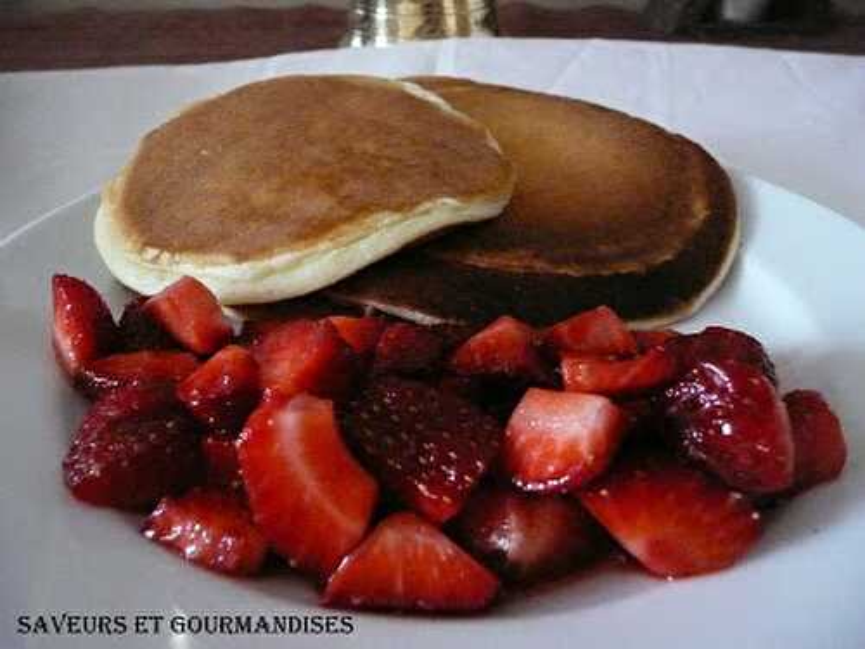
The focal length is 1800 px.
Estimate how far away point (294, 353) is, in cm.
35.9
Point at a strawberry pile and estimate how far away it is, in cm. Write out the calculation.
Location: (433, 442)
Endpoints: (80, 428), (841, 469)
Size in the image = sqrt((841 - 80)**2 + (469 - 428)**2) = 762 px
Physical size ~ 14.6 cm
Depth = focal length * physical size / size in the image = 1800 * 14.6 / 762 = 34.5 cm
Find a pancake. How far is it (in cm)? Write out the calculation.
Location: (296, 187)
Endpoints: (96, 225), (497, 146)
Size in the image = sqrt((497 - 96)**2 + (225 - 146)**2) = 409 px
Physical size ~ 9.5 cm
Depth = focal length * physical size / size in the image = 1800 * 9.5 / 409 = 41.8 cm
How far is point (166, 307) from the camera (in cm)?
38.4
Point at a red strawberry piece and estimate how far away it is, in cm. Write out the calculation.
Location: (305, 483)
Endpoints: (274, 404), (334, 566)
Size in the image = sqrt((334 - 274)**2 + (566 - 404)**2) = 173 px
Physical size ~ 3.2 cm
Depth = focal length * physical size / size in the image = 1800 * 3.2 / 173 = 33.3 cm
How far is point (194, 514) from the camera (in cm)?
34.1
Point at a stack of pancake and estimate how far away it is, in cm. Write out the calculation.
Location: (422, 201)
Endpoints: (106, 191), (734, 217)
Size in the image = sqrt((734 - 106)**2 + (217 - 191)**2) = 629 px
Physical size ~ 14.6 cm
Depth = focal length * physical size / size in the image = 1800 * 14.6 / 629 = 41.8 cm
